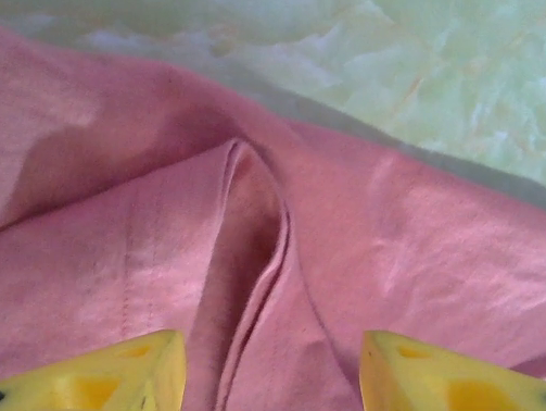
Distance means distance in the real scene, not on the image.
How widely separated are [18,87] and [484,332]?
21.0 centimetres

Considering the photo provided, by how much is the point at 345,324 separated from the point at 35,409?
0.408ft

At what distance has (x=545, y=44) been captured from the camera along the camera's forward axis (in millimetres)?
173

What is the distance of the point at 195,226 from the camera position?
11.8 cm

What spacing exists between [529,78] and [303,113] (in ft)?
0.339

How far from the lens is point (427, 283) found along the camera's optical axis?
182 mm

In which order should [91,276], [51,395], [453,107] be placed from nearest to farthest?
[51,395], [91,276], [453,107]

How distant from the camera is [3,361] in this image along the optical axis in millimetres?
115

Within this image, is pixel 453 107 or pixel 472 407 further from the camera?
pixel 453 107

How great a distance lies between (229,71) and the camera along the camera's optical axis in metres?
0.131

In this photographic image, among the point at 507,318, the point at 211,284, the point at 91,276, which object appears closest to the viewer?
the point at 91,276

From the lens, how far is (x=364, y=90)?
0.489ft

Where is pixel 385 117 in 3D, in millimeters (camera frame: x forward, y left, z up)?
(155, -41, 32)

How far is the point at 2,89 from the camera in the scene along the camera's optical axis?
10.1cm

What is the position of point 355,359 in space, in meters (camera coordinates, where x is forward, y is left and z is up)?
(0.173, -0.033, -0.061)

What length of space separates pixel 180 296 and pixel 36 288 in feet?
0.125

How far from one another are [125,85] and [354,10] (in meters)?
0.079

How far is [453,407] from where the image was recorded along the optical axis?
0.074 metres

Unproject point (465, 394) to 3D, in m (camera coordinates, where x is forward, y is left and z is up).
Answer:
(0.073, -0.032, -0.032)

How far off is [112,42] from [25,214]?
0.054 m

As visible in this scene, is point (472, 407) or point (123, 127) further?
point (123, 127)

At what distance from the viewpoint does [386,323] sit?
0.177 metres

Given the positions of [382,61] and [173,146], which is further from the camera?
[382,61]
